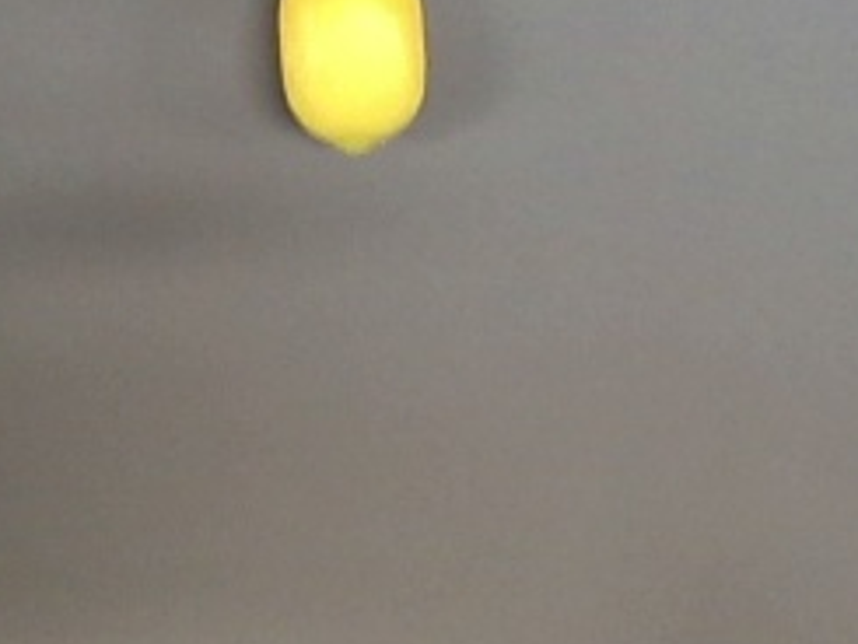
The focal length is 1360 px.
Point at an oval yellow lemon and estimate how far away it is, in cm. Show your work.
Pixel: (355, 57)
Edge pixels: (283, 43), (423, 33)
Apparent size = √((423 - 283)² + (43 - 33)²) = 140 px
True size ≈ 5.6 cm
Distance = focal length · true size / apparent size = 1360 · 5.6 / 140 = 54.4 cm
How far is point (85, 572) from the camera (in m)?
0.674
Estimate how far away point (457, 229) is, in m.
0.618
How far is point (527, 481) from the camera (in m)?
0.657
